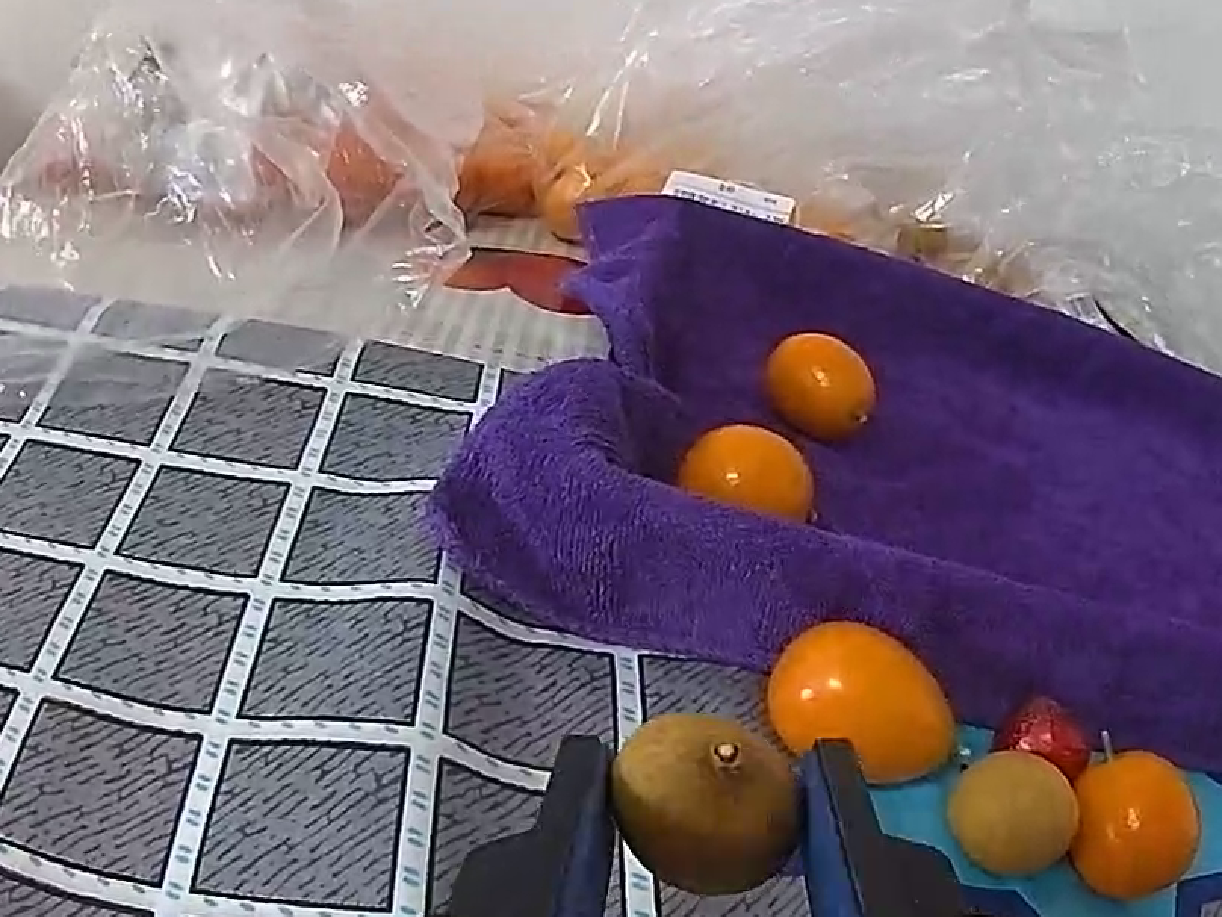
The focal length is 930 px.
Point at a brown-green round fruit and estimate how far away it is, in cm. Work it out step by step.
Location: (708, 804)
Edges: (705, 713), (705, 895)
Apparent span = 895 - 713 = 182 px
Actual span ≈ 2.3 cm
Distance = focal length * actual span / apparent span = 930 * 2.3 / 182 = 11.8 cm
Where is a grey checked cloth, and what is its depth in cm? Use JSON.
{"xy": [40, 630], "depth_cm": 15.9}
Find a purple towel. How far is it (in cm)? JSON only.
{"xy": [1038, 524], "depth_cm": 28.9}
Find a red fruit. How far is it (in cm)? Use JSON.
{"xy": [1041, 736], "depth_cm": 19.2}
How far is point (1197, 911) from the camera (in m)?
0.183
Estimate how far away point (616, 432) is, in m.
0.210
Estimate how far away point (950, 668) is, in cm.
20.2
